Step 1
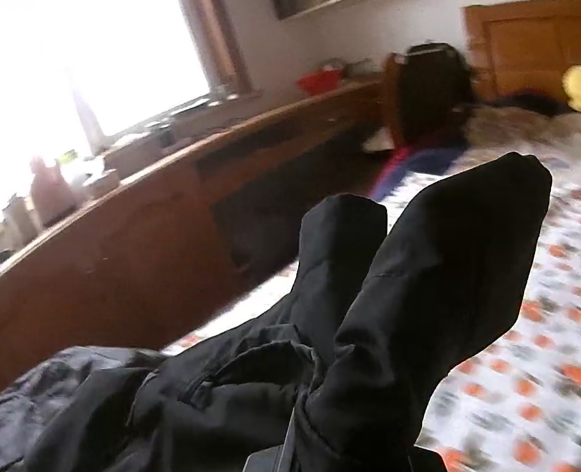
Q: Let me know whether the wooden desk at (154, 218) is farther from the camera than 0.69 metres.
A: Yep.
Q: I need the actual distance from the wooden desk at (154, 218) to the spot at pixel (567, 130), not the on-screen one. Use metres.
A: 1.33 metres.
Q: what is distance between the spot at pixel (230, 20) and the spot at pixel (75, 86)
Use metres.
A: 0.78 metres.
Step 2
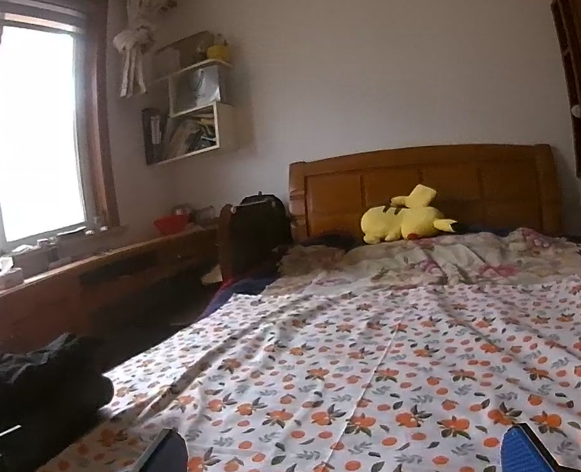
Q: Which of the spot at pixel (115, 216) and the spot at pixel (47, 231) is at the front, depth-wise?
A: The spot at pixel (47, 231).
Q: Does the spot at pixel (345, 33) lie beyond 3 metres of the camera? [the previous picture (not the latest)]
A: Nope.
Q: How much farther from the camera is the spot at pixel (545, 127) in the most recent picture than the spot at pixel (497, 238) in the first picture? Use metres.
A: 1.70 metres.
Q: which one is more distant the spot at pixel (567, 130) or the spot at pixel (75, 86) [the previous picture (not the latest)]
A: The spot at pixel (75, 86).
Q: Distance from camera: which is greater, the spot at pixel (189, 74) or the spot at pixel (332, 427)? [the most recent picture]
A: The spot at pixel (189, 74).
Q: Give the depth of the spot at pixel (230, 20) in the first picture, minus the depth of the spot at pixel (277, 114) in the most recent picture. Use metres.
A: -0.66 metres.
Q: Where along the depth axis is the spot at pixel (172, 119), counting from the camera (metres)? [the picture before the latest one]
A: 1.53 metres.
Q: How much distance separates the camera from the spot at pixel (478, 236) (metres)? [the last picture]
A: 1.62 metres.
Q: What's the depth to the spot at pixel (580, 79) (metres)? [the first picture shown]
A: 1.07 metres.
